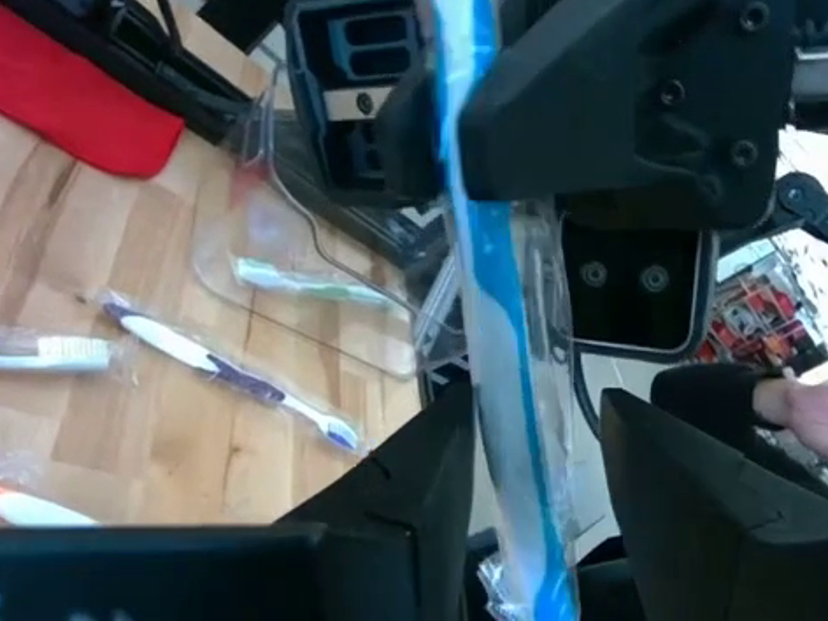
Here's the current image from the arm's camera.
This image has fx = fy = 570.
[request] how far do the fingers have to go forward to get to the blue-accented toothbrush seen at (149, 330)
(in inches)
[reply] Approx. 8.1 inches
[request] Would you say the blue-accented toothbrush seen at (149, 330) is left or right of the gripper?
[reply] Left
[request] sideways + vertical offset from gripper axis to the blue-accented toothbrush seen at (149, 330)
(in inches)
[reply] Left by 8.1 inches / down by 2.7 inches
